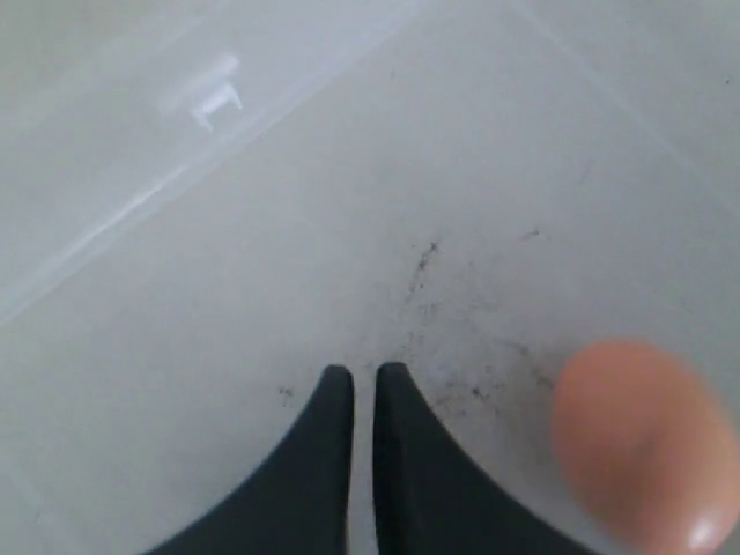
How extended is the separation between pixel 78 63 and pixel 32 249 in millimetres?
70

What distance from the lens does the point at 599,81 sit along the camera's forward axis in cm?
21.2

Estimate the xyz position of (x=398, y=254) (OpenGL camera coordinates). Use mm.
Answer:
(10, 0, -191)

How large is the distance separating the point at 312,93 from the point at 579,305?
0.12 metres

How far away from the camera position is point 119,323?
0.18 metres

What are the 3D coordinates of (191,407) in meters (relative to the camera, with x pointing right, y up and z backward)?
(-0.054, -0.047, -0.175)

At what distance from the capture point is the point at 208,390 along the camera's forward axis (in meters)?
0.18

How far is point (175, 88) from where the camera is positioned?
0.669 ft

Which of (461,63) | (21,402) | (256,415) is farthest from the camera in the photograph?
(461,63)

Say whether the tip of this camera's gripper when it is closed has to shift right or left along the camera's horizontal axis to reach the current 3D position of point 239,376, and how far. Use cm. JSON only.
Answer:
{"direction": "left", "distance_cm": 3.9}

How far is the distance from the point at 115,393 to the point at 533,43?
0.19m

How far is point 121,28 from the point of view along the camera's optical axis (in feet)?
0.69

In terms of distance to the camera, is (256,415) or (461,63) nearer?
(256,415)

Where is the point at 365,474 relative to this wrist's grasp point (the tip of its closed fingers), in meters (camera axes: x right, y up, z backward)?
(0.000, -0.035, -0.053)

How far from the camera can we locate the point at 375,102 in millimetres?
206

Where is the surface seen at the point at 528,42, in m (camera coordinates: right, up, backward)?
(0.060, 0.079, -0.215)

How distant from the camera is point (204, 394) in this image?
0.579 ft

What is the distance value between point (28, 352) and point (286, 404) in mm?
82

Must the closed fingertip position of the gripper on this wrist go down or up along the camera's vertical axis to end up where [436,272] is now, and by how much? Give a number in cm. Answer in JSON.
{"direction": "up", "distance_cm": 2.6}

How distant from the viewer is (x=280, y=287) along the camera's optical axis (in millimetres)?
186

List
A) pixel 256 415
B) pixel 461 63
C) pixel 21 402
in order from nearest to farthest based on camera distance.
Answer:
1. pixel 256 415
2. pixel 21 402
3. pixel 461 63

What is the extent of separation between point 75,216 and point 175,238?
0.03 m

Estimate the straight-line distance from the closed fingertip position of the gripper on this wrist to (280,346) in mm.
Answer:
67

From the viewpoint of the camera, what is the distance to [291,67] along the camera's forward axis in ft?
0.68

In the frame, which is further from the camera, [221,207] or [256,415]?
[221,207]

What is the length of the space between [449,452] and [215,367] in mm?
109

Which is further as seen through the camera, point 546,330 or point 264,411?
point 546,330
